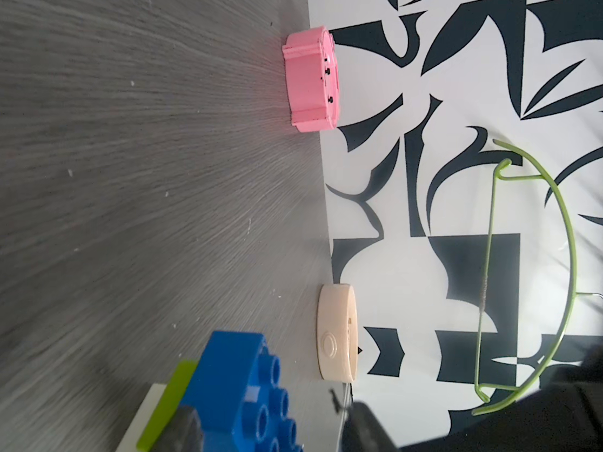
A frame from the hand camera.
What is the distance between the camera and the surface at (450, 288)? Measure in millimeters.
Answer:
Approx. 646 mm.
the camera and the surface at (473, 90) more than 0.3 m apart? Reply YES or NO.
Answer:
YES.
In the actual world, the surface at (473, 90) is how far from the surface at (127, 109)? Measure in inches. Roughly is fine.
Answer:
Approx. 22 in.
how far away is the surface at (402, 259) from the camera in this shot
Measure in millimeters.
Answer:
Approx. 651 mm.
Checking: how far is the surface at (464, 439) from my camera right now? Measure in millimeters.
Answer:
Approx. 144 mm.
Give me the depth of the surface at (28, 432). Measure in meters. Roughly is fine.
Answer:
Approx. 0.09 m.
